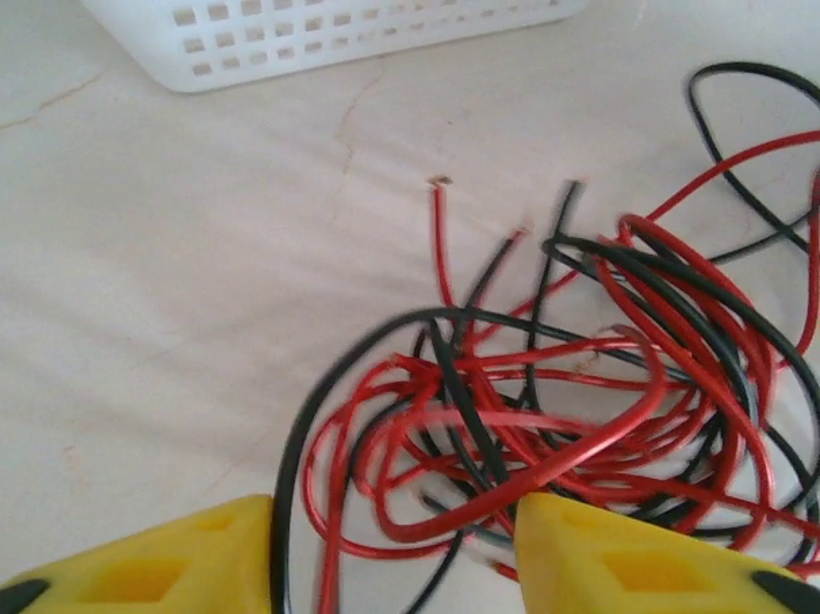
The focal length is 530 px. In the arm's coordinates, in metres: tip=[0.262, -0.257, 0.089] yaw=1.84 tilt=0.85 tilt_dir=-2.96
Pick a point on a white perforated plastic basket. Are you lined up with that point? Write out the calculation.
White perforated plastic basket: pixel (195, 46)
Going straight down, the gripper lands at: (372, 532)
Error right in the picture ≈ -0.064 m
Error up in the picture ≈ 0.155 m
Picture right, in the arm's axes = (cos(yaw), sin(yaw)) = (cos(1.84), sin(1.84)) = (-0.266, 0.964)
Picture up, in the arm's axes = (-sin(yaw), cos(yaw)) = (-0.964, -0.266)
Move = error right × picture right + error up × picture up = -0.064 × (-0.266, 0.964) + 0.155 × (-0.964, -0.266) = (-0.132, -0.103) m
Target = tip + move = (0.262, -0.257) + (-0.132, -0.103) = (0.130, -0.360) m
Distance to move = √((-0.132)² + (-0.103)²) = 0.167 m
Lined up (within 0.02 m)? 0.167 ≥ 0.02, so no
